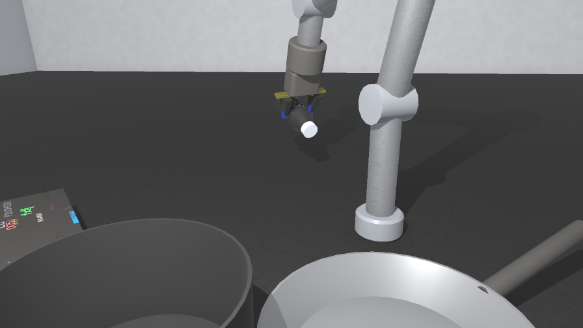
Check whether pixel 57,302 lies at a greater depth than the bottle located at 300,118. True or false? False
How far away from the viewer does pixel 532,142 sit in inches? Approx. 40.0 inches
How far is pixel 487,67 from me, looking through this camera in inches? Approx. 99.9 inches
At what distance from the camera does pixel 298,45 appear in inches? Approx. 26.1 inches
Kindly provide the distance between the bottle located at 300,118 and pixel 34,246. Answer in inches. Approx. 18.6 inches
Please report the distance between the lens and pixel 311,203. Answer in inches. Approx. 26.4 inches
